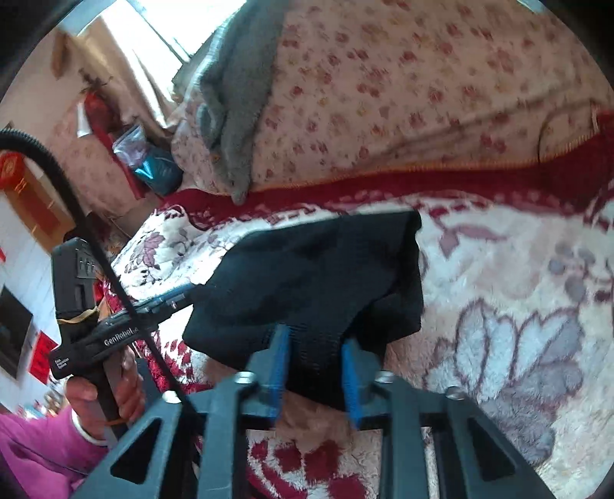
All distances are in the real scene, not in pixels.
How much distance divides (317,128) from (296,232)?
0.339 m

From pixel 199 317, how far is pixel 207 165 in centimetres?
67.1

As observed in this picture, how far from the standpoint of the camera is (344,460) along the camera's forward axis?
4.81 inches

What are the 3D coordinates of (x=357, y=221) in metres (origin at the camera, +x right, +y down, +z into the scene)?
(0.036, -0.037, 0.169)

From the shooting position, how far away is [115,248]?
124.3cm

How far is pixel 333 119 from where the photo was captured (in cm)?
39.4

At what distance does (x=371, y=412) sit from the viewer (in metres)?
0.065

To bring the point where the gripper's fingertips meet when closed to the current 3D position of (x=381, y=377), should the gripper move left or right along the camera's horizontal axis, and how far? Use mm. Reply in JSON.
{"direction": "right", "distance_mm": 26}

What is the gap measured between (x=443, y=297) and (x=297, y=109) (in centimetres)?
48.7

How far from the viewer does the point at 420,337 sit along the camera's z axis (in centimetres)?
15.6

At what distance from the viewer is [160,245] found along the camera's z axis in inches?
24.49

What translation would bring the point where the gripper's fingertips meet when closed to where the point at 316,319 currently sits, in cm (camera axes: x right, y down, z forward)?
(0.3, -0.9, 0.4)

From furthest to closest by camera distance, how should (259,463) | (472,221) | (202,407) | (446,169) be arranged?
(446,169) → (472,221) → (259,463) → (202,407)

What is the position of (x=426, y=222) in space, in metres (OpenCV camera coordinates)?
(0.134, -0.057, 0.242)

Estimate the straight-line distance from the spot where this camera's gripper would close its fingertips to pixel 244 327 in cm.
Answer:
7.4

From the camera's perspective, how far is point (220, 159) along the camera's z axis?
621 mm

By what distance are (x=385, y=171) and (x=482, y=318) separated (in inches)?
12.63

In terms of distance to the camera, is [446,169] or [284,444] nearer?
[284,444]

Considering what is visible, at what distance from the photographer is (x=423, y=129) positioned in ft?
0.980

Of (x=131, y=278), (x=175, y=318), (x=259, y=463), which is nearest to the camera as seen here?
(x=259, y=463)

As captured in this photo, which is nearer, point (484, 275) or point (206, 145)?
point (484, 275)

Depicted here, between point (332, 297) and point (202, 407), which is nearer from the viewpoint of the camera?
point (202, 407)

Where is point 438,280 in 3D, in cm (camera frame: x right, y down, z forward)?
(11.0, 0.7, 17.9)

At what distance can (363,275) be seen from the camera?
5.65 inches

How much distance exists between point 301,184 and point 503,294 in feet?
1.509

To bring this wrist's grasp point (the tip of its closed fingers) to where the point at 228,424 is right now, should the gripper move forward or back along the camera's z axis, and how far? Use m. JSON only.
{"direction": "back", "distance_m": 0.074}

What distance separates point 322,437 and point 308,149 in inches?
19.38
